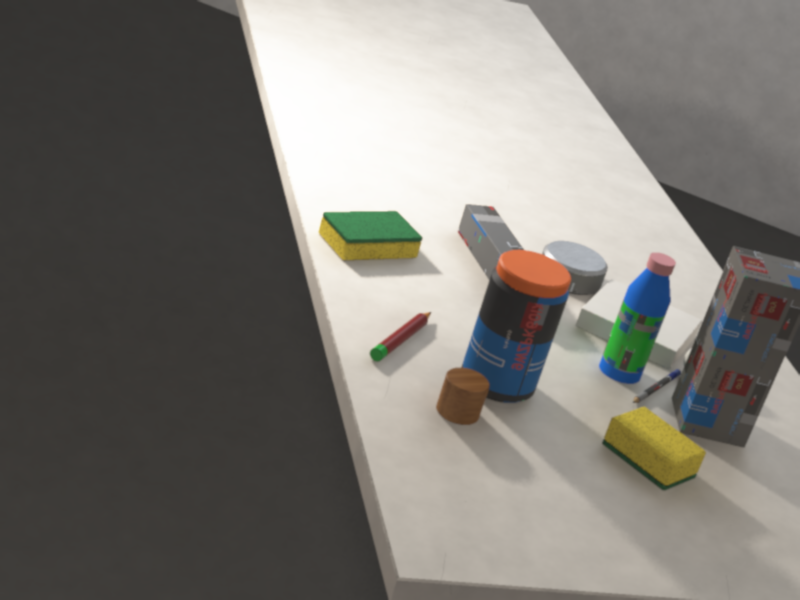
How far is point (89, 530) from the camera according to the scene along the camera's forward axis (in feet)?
8.168

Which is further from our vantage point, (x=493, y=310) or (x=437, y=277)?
(x=437, y=277)

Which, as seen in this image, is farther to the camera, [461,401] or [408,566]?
[461,401]

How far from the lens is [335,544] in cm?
262.4

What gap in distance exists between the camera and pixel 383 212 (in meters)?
1.850

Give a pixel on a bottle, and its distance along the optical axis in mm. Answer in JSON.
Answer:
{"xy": [639, 321], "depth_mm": 1650}

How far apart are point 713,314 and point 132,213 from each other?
2158mm

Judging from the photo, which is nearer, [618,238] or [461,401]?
[461,401]

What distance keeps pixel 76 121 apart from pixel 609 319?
243.9 cm

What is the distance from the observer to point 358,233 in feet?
5.842

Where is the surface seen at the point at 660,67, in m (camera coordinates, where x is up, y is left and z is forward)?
(0.699, -0.783, 4.444)

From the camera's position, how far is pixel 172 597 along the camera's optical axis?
2399 mm

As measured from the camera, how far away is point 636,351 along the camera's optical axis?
1.667 meters

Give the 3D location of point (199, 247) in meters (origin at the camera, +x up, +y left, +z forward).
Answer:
(0.123, 0.468, 3.452)

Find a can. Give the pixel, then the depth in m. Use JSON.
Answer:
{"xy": [579, 265], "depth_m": 1.849}

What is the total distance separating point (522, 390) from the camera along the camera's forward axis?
157.5 centimetres

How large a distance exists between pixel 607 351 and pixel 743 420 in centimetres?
17.3

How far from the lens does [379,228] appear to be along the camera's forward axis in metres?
1.807

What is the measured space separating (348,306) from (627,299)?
0.315 m
